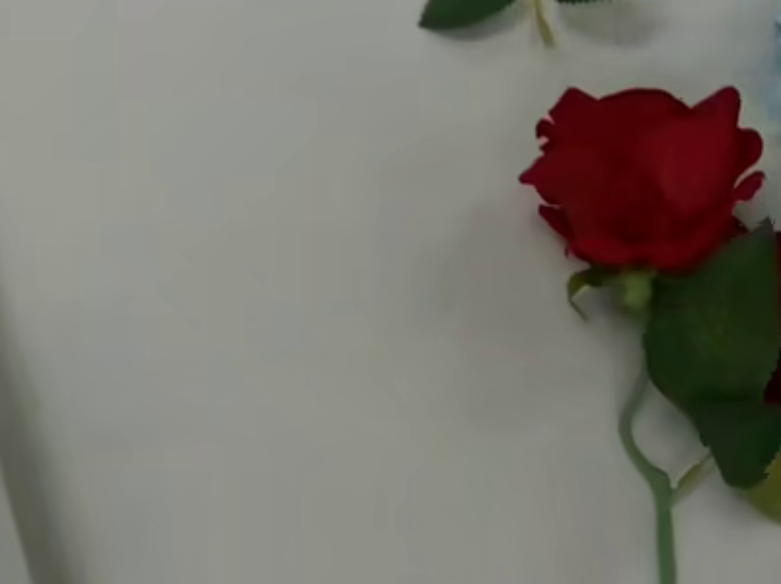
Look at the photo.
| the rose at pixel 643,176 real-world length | 3.3 in |
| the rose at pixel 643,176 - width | 2.4 in |
